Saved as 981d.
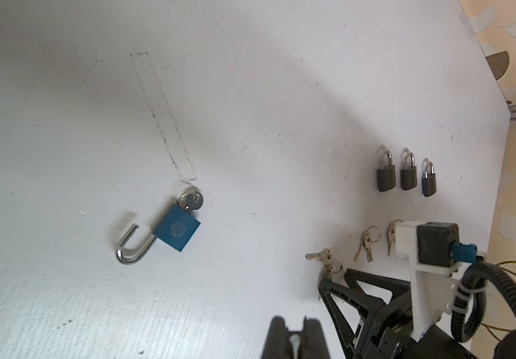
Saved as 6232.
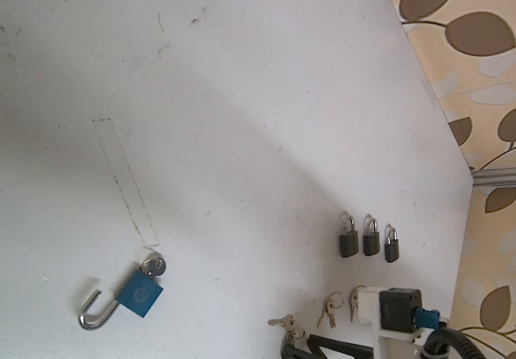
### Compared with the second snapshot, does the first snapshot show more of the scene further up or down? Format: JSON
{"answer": "down"}

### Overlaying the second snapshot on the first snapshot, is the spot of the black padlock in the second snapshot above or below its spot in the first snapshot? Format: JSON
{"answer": "below"}

